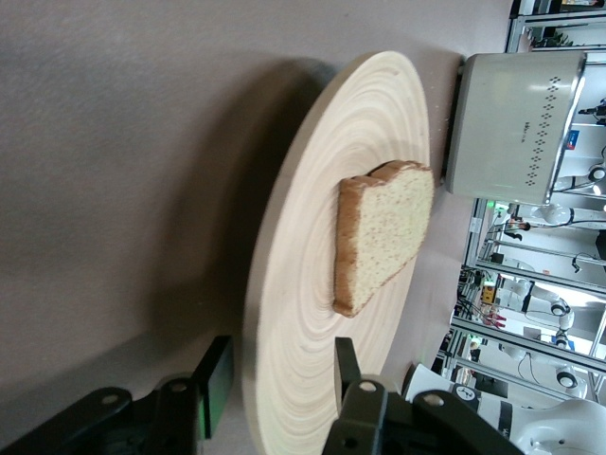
The depth of the toast at (383,236) exceeds that of pixel (74,440) by 22.6cm.
The vector from the plate at (312,285) to pixel (228,45) has a length of 16.3cm.
Between pixel (458,22) and the plate at (312,285), the more distant from the lens is pixel (458,22).
Measured from the camera, pixel (166,154) is 15.4cm away.
Seen from the camera, pixel (144,67) lies at a depth of 13.7cm.
